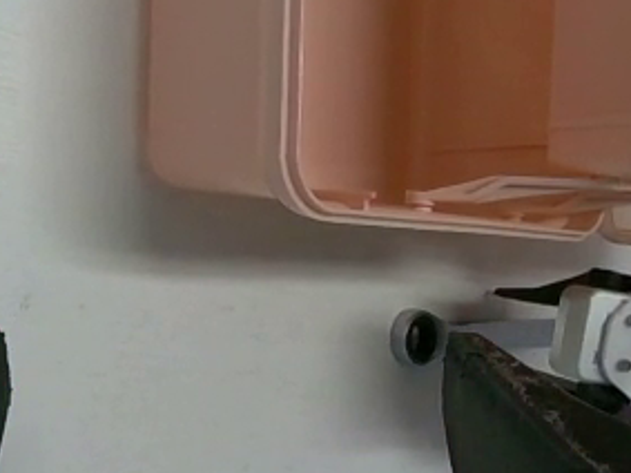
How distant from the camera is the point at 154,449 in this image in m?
0.385

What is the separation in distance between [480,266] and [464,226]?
20.3cm

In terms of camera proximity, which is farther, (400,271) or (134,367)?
(400,271)

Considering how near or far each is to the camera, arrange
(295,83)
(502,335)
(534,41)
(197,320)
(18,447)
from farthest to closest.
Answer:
1. (502,335)
2. (534,41)
3. (197,320)
4. (18,447)
5. (295,83)

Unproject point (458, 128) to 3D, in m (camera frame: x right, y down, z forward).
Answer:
(0.076, -0.058, 0.479)

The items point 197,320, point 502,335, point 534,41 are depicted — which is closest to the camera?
point 197,320

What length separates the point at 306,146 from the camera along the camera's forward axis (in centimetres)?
44.4

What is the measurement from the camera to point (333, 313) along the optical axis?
1.522 ft

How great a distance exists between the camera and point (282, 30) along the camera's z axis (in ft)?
0.961

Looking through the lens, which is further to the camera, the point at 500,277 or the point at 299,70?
the point at 500,277

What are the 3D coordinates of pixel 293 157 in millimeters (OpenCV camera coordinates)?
(-8, -26, 292)

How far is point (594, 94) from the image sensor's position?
1.184 feet

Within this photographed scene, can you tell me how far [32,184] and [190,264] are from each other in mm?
86

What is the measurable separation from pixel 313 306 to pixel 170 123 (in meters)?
0.139

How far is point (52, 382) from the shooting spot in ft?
1.142

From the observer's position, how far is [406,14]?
1.622 feet

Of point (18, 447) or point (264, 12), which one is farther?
point (18, 447)

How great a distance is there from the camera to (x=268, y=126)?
0.299m

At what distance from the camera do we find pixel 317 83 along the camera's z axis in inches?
17.66

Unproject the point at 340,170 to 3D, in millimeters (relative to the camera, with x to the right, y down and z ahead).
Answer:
(12, -34, 460)

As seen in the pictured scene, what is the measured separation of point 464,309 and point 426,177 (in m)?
0.098

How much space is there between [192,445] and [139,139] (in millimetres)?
142

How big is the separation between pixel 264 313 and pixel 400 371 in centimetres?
11.1
